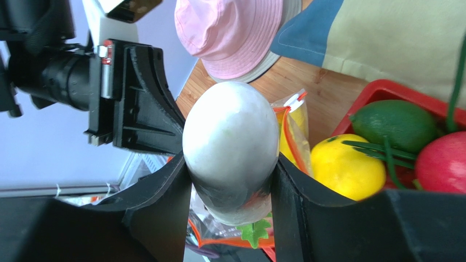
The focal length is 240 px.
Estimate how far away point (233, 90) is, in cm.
10.9
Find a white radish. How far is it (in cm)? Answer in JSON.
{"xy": [229, 126], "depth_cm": 10.2}
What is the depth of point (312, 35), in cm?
33.8
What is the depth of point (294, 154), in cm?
22.4
